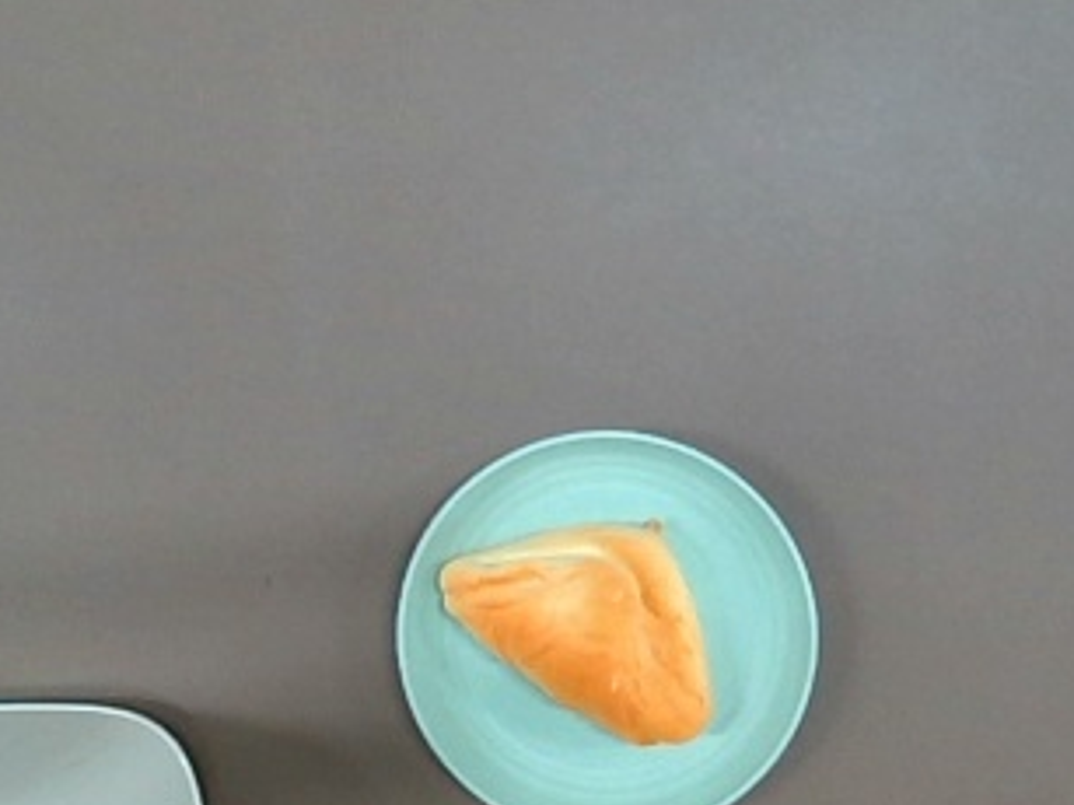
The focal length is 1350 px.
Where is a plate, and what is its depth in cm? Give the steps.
Position in the image: (526, 754)
Edges: (397, 637), (816, 637)
Size in pixels = 816 - 397 = 419 px
Physical size ≈ 20.2 cm
Depth = focal length × physical size / size in pixels = 1350 × 20.2 / 419 = 65.1 cm
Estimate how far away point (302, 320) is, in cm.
65.4
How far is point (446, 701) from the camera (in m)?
0.657
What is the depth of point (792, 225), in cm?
64.5
